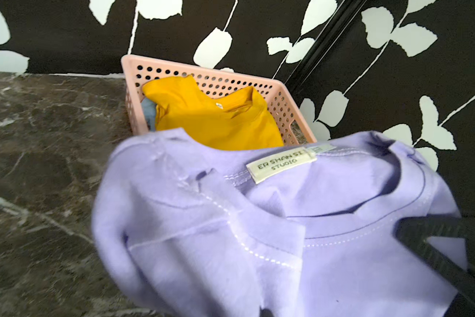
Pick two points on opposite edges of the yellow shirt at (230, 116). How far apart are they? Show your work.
True size ≈ 22.0 cm
Endpoints: (156, 104), (276, 125)
Apparent size = √((276 - 156)² + (125 - 104)²) = 122 px
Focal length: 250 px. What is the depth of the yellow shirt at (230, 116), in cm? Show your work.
Depth = focal length · true size / apparent size = 250 · 22.0 / 122 = 45.1 cm
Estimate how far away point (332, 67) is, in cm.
63.9
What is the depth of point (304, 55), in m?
0.67
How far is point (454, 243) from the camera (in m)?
0.14
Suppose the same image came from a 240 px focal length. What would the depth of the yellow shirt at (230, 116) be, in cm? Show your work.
Depth = focal length · true size / apparent size = 240 · 22.0 / 122 = 43.3 cm
